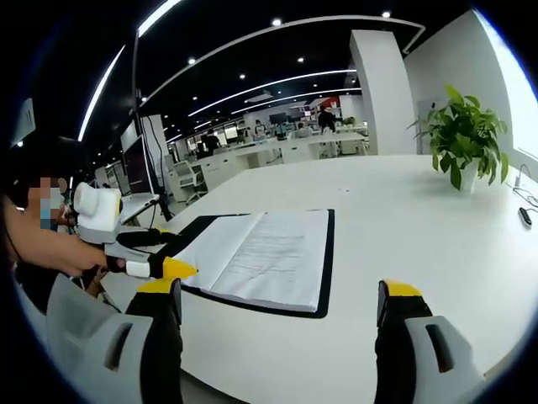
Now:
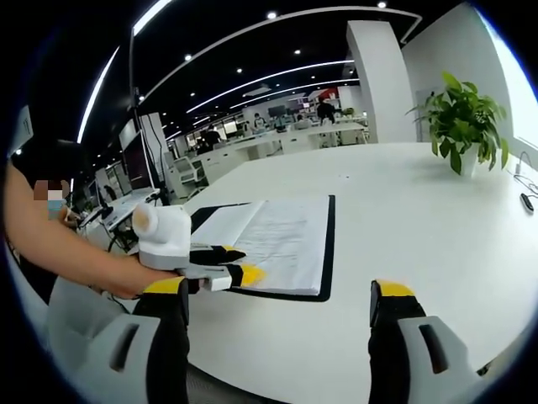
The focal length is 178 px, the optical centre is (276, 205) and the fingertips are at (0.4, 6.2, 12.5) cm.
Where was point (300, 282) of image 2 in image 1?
[298, 298]
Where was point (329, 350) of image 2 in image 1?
[327, 364]
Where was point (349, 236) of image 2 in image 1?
[347, 252]
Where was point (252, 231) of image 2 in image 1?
[251, 243]
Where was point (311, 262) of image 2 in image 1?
[309, 278]
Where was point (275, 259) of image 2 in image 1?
[273, 273]
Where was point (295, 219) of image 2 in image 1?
[294, 233]
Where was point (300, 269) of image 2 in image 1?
[298, 285]
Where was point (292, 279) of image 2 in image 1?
[290, 294]
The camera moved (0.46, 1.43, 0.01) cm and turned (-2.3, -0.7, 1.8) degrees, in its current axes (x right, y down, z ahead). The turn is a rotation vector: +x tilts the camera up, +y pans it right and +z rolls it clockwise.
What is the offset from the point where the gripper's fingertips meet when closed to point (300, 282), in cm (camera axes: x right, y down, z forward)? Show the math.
In image 1: (298, 298)
Lens distortion: small
Without the rotation = (298, 298) rotated by (2.3, 0.7, -1.8) degrees = (303, 288)
Shift in y = 288 - 282 = 6 px, too small to triangulate
Depth by eye ≈ 23.1 cm
Right of the camera ≈ 3.4 cm
Down from the camera ≈ 10.7 cm
From the fingertips = (right, down, depth) - fingertips = (3.4, 10.7, 23.1) - (0.4, 6.2, 12.5) = (3.0, 4.5, 10.6) cm
Between the fingers? no
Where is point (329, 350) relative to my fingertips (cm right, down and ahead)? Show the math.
In image 1: (327, 364)
Lens distortion: too large to triangulate
Depth by eye ≈ 14.3 cm
Right of the camera ≈ 6.0 cm
Down from the camera ≈ 16.2 cm
From the fingertips = (right, down, depth) - fingertips = (6.0, 16.2, 14.3) - (0.4, 6.2, 12.5) = (5.6, 10.0, 1.8) cm
Between the fingers? no
